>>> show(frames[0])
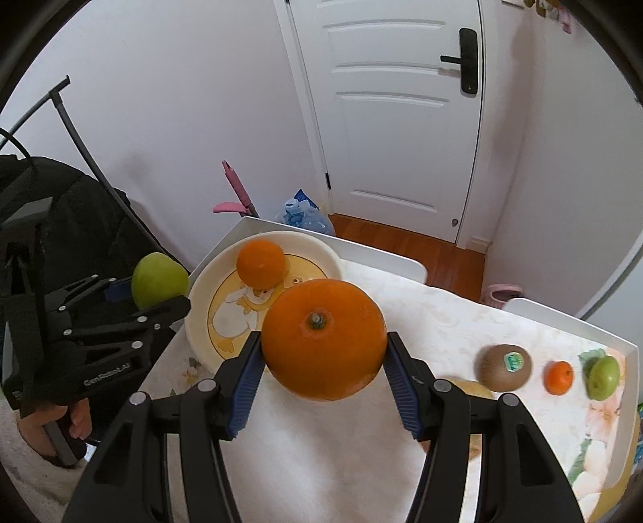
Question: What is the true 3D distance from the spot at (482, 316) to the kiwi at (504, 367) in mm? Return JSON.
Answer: {"result_mm": 78}

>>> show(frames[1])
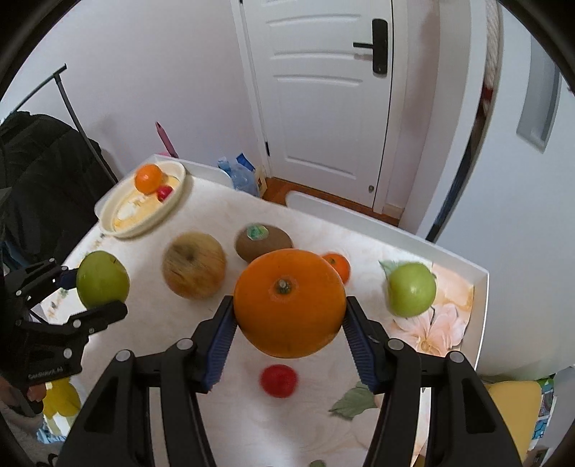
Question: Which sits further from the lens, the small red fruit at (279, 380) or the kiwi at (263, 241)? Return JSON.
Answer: {"result": "kiwi"}

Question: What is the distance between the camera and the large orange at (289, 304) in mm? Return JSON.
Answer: {"result_mm": 92}

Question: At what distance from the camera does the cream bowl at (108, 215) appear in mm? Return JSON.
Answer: {"result_mm": 327}

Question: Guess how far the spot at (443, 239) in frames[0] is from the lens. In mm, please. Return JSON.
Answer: {"result_mm": 1246}

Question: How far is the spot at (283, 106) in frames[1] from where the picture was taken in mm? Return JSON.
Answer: {"result_mm": 1070}

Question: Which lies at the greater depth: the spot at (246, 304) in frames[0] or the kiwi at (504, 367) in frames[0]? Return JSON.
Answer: {"result": "spot at (246, 304) in frames[0]"}

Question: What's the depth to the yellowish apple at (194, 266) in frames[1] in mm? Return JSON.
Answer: {"result_mm": 197}

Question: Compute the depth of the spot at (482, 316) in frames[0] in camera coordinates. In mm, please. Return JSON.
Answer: {"result_mm": 234}

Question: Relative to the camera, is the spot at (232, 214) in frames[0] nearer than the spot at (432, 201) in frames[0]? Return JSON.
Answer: {"result": true}

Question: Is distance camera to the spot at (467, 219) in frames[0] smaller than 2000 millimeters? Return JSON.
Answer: {"result": true}

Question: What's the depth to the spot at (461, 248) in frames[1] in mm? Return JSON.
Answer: {"result_mm": 253}

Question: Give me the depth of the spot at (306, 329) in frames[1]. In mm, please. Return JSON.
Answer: {"result_mm": 91}

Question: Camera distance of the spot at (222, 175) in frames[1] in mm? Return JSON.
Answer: {"result_mm": 329}

